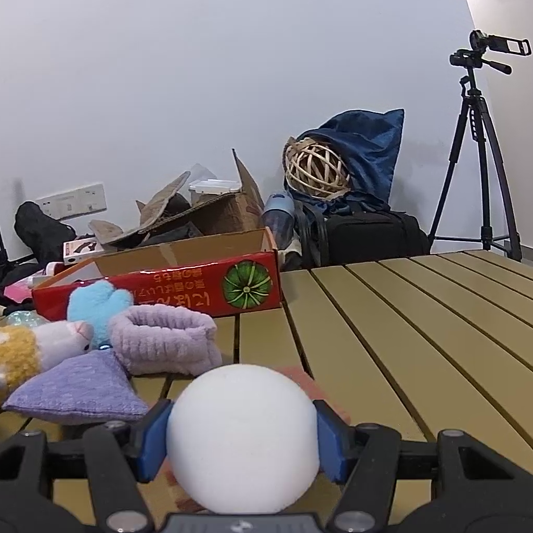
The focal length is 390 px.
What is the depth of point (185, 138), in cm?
111.0
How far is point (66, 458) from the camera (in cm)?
8.8
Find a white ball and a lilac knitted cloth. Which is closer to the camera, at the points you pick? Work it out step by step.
White ball: at (243, 426), depth ~ 11.7 cm
Lilac knitted cloth: at (153, 339), depth ~ 31.3 cm
Comparison: 11.7 < 31.3
Answer: white ball
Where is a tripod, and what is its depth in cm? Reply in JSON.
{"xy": [474, 107], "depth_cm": 80.3}
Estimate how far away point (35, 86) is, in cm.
102.4
